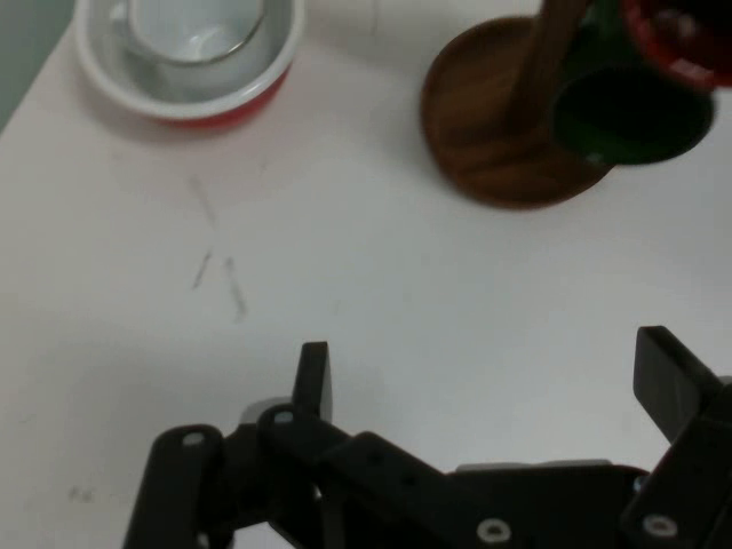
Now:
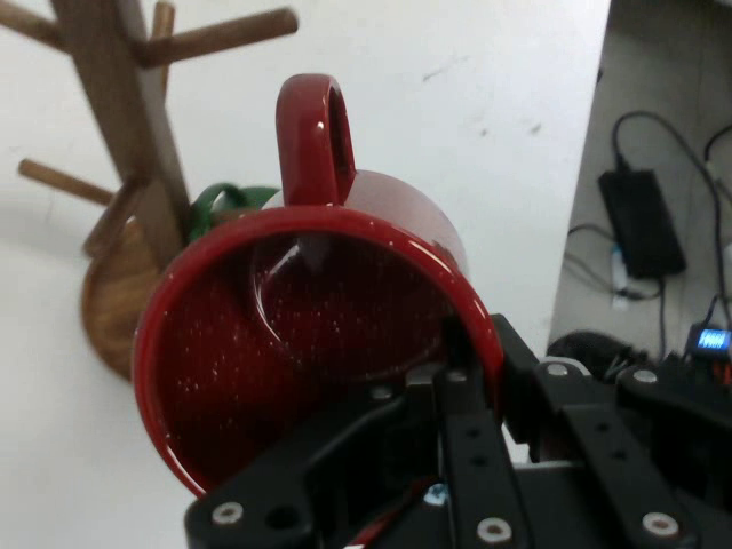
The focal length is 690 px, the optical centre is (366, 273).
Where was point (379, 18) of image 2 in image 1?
out of view
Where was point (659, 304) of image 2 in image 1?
out of view
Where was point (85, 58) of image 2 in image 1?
out of view
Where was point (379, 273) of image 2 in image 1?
out of view
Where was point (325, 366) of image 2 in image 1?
out of view
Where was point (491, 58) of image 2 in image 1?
out of view
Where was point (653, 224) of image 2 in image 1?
out of view
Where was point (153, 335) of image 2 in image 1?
moved
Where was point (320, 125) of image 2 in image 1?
out of view
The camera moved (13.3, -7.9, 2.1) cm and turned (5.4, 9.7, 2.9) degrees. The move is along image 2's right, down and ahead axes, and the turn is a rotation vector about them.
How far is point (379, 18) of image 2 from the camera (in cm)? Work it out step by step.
In image 1: out of view, so can't triangulate
Depth by eye ≈ 63.0 cm
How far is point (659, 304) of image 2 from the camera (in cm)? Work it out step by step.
In image 1: out of view, so can't triangulate
Depth by eye ≈ 121.2 cm
